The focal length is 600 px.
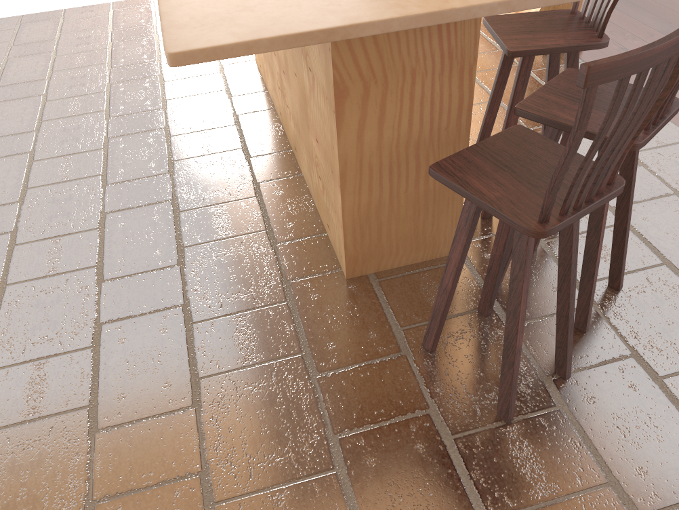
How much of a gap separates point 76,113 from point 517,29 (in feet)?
9.63

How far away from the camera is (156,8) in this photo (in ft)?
18.1

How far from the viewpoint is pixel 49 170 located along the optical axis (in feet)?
11.5

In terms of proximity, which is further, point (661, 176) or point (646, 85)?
point (661, 176)

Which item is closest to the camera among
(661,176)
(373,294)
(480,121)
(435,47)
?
(435,47)

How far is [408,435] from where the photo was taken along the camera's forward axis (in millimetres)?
2081

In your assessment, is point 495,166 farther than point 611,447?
No

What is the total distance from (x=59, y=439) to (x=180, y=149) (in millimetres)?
1953

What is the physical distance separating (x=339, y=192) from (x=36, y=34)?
419cm

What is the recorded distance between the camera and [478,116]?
371 centimetres

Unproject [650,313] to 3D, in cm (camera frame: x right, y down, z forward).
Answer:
(126, 24, 243)

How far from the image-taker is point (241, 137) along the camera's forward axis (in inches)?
145

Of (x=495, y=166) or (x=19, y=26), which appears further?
(x=19, y=26)

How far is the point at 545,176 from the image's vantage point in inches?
67.7

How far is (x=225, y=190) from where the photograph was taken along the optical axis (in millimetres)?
3262

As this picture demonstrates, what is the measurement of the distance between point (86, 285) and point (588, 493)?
2.21 metres

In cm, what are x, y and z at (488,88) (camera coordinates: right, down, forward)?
(99, -110, 398)

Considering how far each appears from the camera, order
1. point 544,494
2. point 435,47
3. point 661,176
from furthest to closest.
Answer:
point 661,176 > point 435,47 > point 544,494

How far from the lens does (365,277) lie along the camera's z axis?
2.69 meters

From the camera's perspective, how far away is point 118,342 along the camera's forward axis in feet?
8.13

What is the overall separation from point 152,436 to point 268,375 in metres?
0.46

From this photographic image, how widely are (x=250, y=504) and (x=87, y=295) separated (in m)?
1.31

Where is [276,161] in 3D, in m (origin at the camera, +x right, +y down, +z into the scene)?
(-0.36, -0.54, 3.45)
